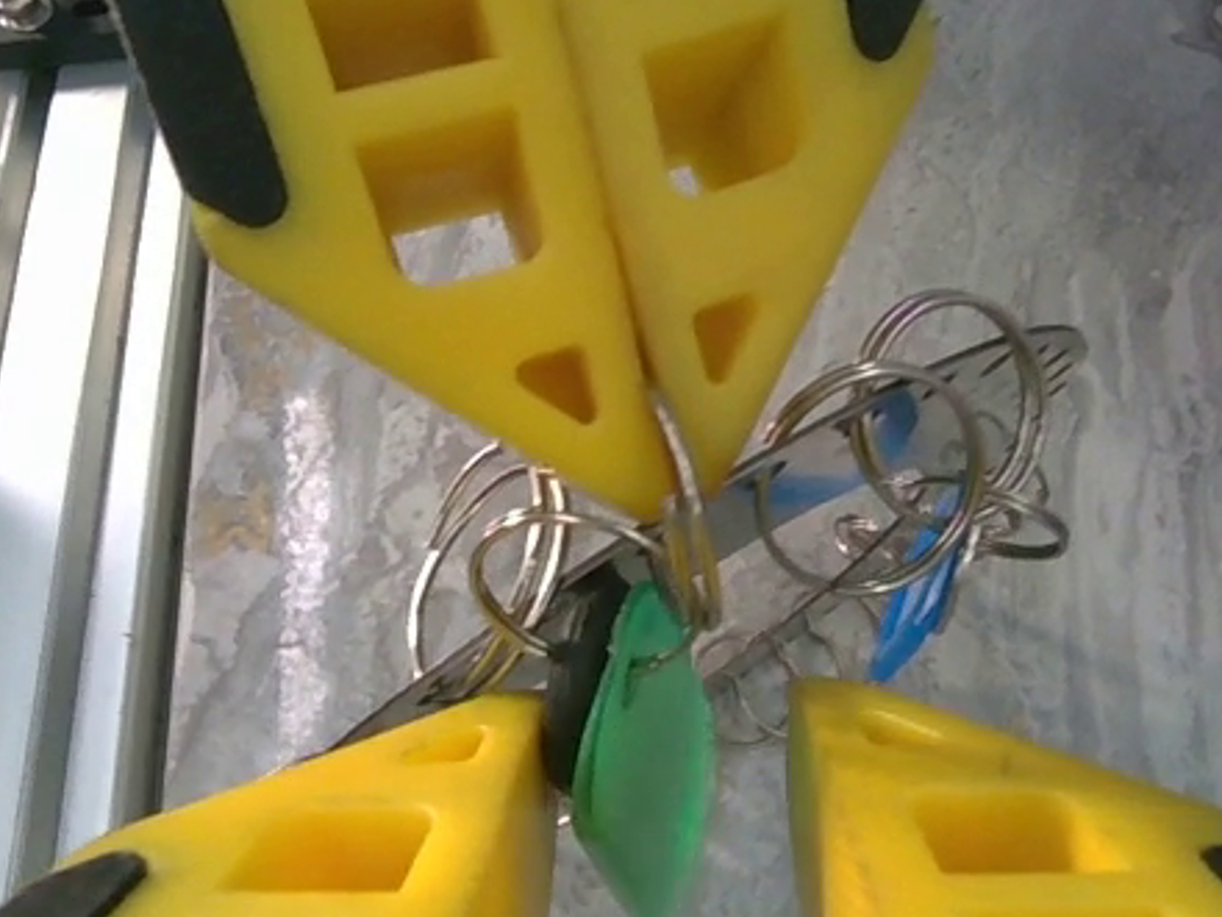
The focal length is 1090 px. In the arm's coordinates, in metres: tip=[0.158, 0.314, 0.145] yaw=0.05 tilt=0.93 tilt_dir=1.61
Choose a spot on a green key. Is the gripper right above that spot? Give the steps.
Green key: at (654, 773)
Spot straight below the gripper: (674, 738)
Error right in the image: about -0.002 m
Error up in the image: about -0.003 m
Image right, in the arm's axes = (cos(yaw), sin(yaw)) = (cos(0.05), sin(0.05)) = (0.999, 0.050)
Image up, in the arm's axes = (-sin(yaw), cos(yaw)) = (-0.050, 0.999)
Move = error right * image right + error up * image up = -0.002 * (0.999, 0.050) + (-0.003) * (-0.050, 0.999) = (-0.002, -0.003) m
New position = tip + move = (0.158, 0.314) + (-0.002, -0.003) = (0.156, 0.311) m
Length of the move = sqrt((-0.002)^2 + (-0.003)^2) = 0.004 m
Lined up (within 0.02 m)? 0.004 < 0.02, so yes
